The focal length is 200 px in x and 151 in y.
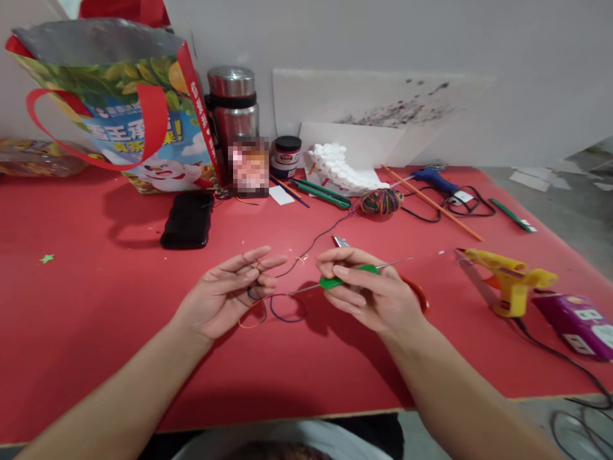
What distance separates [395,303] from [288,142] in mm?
406

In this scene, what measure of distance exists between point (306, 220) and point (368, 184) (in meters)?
0.18

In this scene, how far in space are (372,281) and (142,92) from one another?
333mm

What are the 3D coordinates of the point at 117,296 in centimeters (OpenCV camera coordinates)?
(-26.9, 12.6, 24.2)

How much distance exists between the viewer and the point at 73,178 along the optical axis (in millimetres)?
366

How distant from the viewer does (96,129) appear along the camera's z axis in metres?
0.21

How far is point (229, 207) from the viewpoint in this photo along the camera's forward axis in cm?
40.4

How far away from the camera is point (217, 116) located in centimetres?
31.8

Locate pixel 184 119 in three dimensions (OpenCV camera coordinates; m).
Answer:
(-0.166, -0.201, 0.251)

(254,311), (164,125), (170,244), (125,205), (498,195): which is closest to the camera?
(164,125)

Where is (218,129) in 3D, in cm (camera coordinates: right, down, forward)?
(-15.9, -23.9, 34.0)

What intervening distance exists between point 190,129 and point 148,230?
9.52 inches

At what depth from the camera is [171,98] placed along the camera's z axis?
0.22m

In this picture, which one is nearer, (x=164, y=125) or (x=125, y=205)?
(x=164, y=125)

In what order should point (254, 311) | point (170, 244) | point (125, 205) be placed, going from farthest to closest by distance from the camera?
point (125, 205) → point (170, 244) → point (254, 311)

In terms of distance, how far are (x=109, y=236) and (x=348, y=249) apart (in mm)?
404

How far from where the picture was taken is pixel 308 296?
0.32m

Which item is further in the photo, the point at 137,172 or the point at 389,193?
the point at 389,193

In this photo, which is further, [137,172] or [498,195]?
[498,195]

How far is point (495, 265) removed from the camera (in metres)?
0.37

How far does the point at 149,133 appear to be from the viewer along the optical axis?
0.18 m

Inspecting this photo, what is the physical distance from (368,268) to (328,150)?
33.9cm

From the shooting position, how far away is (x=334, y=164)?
0.43 meters
